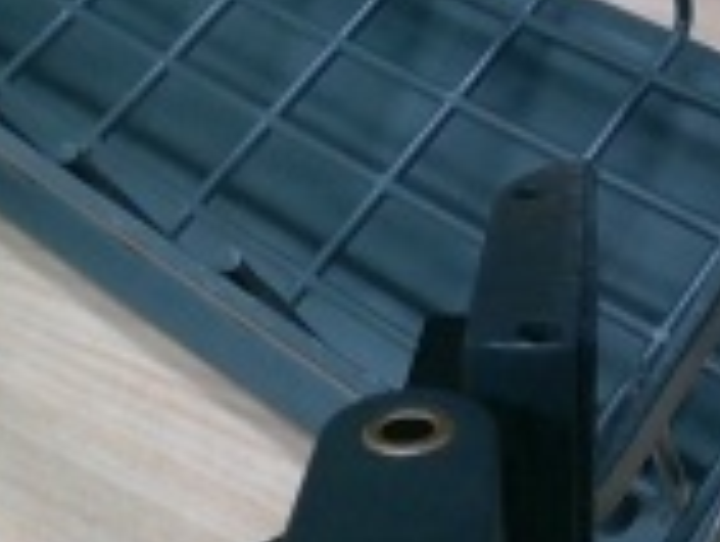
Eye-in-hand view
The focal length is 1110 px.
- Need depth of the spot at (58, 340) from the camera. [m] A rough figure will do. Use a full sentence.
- From where the picture was taken, the spot at (58, 340) is about 0.25 m away.
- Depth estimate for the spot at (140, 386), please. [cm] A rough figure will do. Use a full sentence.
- Looking through the camera, the spot at (140, 386) is about 24 cm away.
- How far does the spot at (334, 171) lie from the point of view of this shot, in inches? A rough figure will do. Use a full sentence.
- The spot at (334, 171) lies at roughly 9 in from the camera.
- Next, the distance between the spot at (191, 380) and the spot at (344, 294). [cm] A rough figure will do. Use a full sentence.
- The spot at (191, 380) and the spot at (344, 294) are 4 cm apart.
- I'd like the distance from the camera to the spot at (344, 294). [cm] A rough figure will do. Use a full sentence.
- Looking through the camera, the spot at (344, 294) is about 22 cm away.
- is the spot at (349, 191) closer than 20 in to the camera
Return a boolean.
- True
